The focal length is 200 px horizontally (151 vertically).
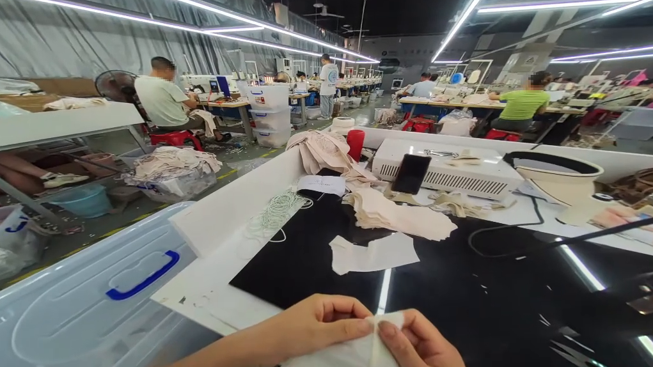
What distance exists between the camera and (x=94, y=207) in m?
1.407

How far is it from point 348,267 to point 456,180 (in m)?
0.486

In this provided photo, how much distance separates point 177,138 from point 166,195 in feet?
3.399

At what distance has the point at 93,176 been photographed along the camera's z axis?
189.0cm

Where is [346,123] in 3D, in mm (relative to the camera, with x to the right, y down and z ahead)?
(78, -321, 796)

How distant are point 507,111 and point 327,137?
3.166m

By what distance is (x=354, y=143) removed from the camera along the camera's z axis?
742 millimetres

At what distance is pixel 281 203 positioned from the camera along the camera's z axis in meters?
0.533

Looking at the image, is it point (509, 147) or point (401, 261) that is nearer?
point (401, 261)

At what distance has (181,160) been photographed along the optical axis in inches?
56.19

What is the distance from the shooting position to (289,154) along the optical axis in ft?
1.964

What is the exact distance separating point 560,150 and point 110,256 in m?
1.401

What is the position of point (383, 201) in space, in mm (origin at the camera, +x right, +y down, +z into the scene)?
(138, 59, 496)

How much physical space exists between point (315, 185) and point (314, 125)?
3.785 metres

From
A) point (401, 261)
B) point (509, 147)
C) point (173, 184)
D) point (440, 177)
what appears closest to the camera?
point (401, 261)

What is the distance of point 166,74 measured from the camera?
1.753m

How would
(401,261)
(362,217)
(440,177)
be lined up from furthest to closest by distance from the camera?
(440,177) > (362,217) > (401,261)

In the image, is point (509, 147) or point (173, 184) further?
point (173, 184)

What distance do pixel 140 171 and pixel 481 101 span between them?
419.3 centimetres

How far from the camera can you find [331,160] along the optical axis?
62.9 cm

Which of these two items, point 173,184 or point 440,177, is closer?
point 440,177

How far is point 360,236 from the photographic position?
0.527 m

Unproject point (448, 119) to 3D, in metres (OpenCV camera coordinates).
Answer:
(1.673, -1.163, 2.772)
